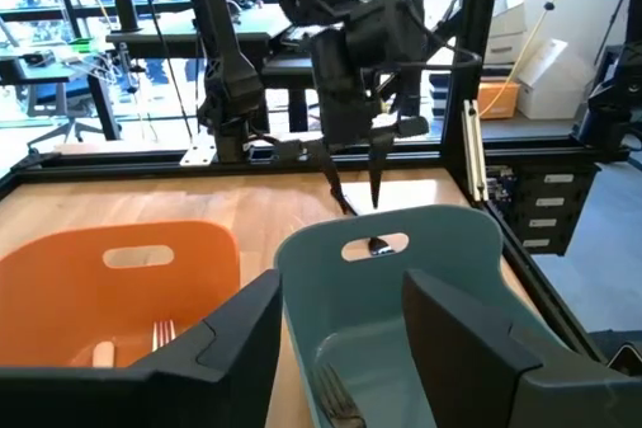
- What's the left-right separation from the fingertips to the orange bin at <45, 280>? A rough figure will do. Reply in plain English.
- 23 cm to the left, approximately.
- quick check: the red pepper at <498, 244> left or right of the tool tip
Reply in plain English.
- There isn't a red pepper in this view.
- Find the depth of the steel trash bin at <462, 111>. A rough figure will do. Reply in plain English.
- I don't see the steel trash bin anywhere in the frame.
